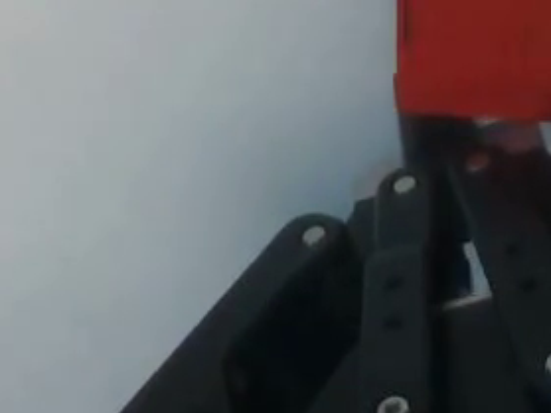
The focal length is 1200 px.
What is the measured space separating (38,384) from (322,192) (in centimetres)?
13.1

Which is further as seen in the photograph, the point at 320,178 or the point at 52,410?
the point at 52,410

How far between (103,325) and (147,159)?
0.068 m

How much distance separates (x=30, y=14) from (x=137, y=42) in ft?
0.090

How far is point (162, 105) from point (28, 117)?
0.039 m

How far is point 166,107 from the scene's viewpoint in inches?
12.37

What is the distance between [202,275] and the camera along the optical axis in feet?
1.142

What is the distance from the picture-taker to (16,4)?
30.5cm

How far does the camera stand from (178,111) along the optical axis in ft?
1.031

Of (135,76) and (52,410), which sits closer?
(135,76)

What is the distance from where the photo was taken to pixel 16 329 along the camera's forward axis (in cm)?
37.8

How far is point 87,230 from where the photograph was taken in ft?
1.135

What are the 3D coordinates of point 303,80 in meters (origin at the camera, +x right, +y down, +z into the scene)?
(0.007, -0.031, 0.300)

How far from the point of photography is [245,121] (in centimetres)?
31.1

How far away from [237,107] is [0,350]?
0.131 meters

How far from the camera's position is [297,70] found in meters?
0.299

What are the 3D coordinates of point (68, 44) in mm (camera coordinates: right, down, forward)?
(-52, -41, 309)

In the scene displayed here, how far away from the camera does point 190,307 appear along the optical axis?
35.7cm

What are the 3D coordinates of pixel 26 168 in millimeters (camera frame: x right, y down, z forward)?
(-69, -10, 337)

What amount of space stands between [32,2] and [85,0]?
0.046ft
